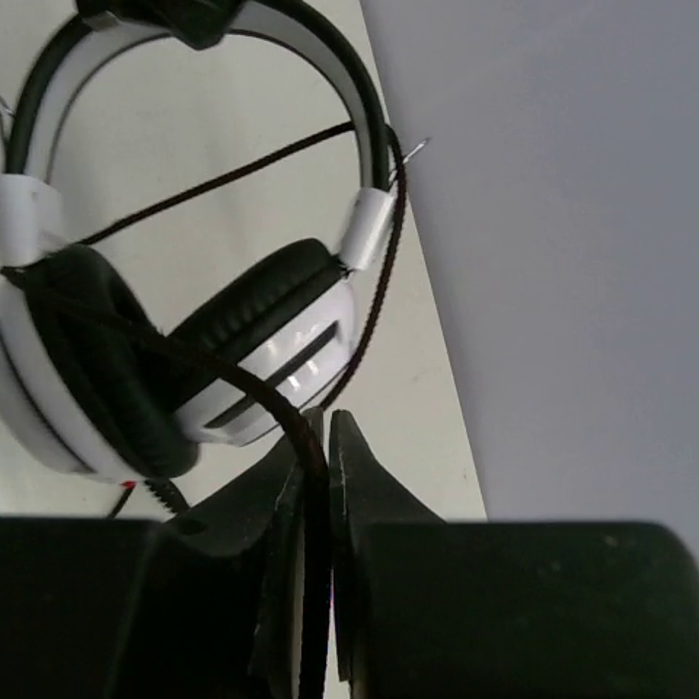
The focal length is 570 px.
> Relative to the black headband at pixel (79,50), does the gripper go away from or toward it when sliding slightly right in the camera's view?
Away from.
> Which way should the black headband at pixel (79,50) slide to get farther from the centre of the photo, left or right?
Left.
